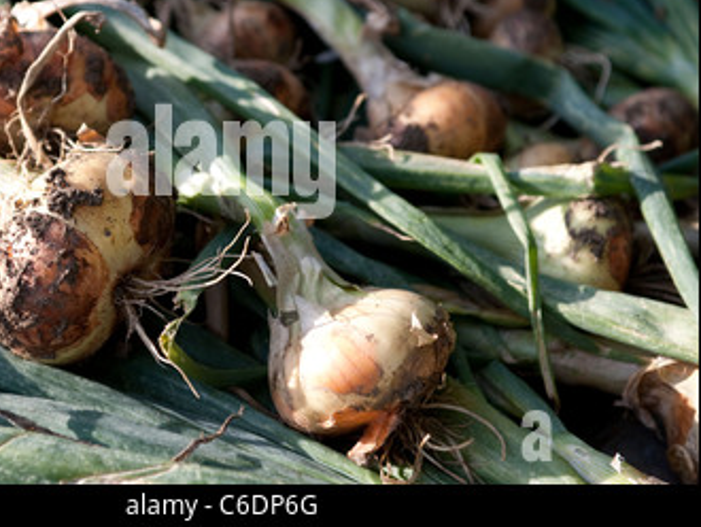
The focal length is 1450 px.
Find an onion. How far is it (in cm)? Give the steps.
Pixel: (349, 351)
Edges: (264, 234), (408, 409)
Size in pixels = sqrt((408 - 264)^2 + (409 - 234)^2) = 227 px
Real size ≈ 8.5 cm
Distance = focal length * real size / size in pixels = 1450 * 8.5 / 227 = 54.3 cm
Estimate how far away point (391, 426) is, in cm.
54.4
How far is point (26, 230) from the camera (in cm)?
54.9
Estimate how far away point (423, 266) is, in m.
0.647
